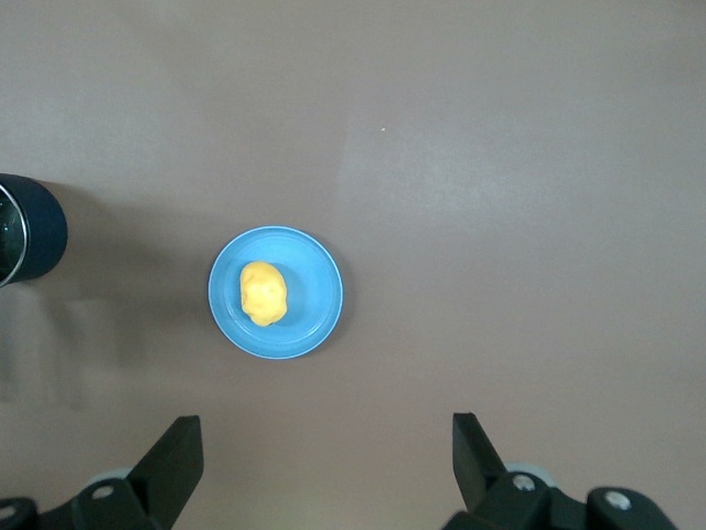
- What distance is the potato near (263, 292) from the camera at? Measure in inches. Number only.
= 23.1
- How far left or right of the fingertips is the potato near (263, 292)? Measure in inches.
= left 4.4
